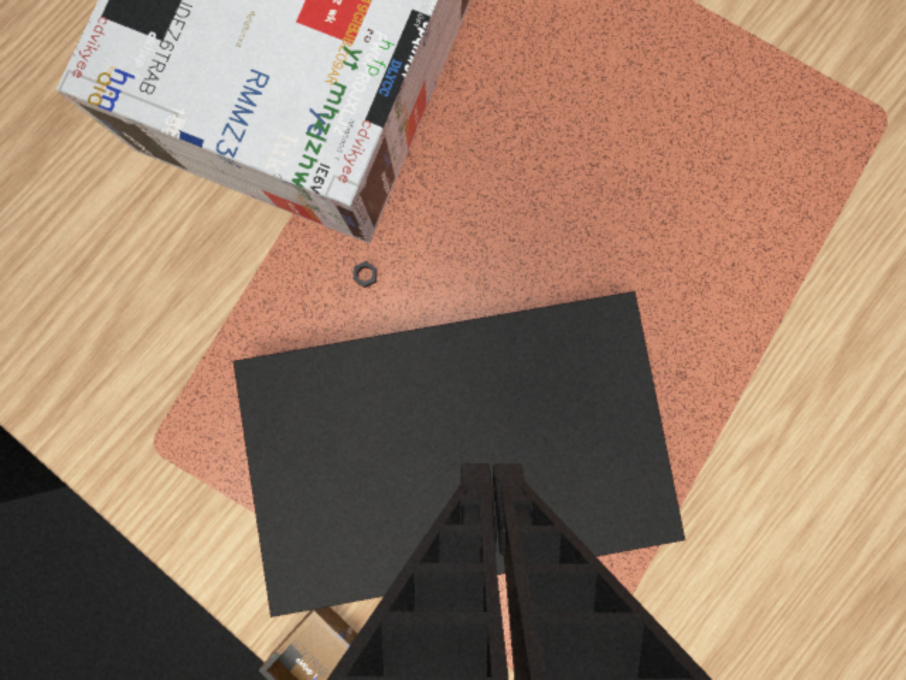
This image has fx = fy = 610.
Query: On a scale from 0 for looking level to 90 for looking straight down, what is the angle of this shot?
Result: roughly 85°
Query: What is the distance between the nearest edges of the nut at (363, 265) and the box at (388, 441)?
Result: roughly 3.2 cm
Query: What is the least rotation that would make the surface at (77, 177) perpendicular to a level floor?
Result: roughly 90°
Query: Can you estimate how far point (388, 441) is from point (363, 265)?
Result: roughly 10.2 cm
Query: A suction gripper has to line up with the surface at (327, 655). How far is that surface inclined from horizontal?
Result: roughly 0°
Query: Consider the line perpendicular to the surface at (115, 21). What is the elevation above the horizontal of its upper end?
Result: roughly 90°
